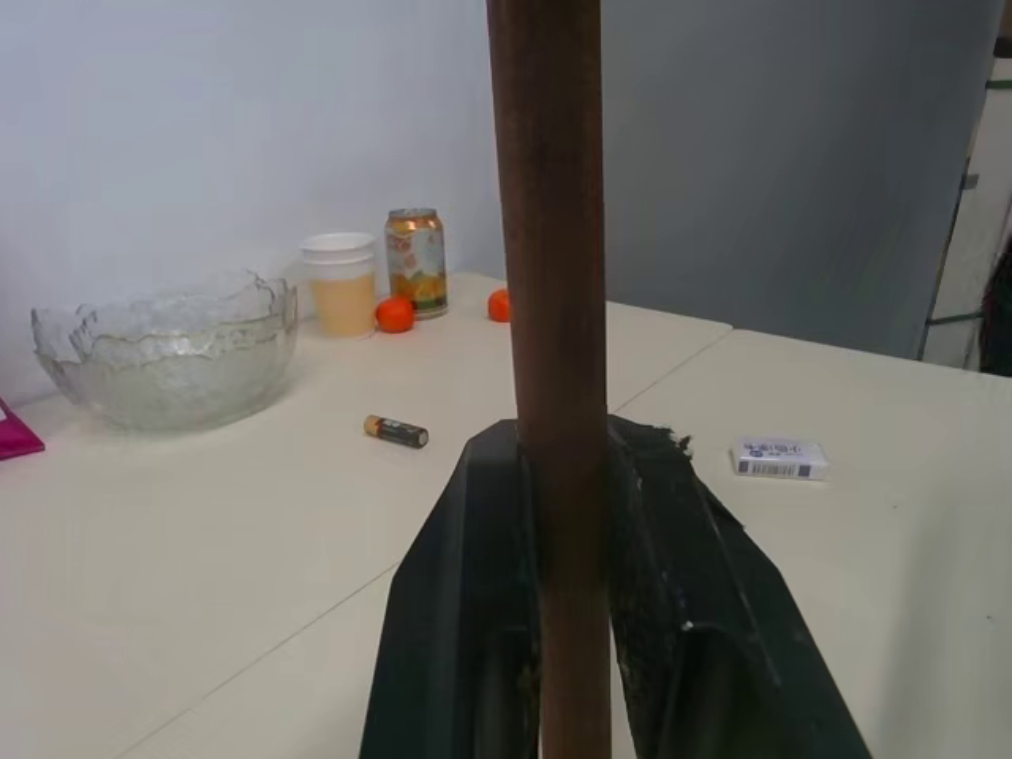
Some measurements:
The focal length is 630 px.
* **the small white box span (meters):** 0.054
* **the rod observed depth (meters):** 0.075
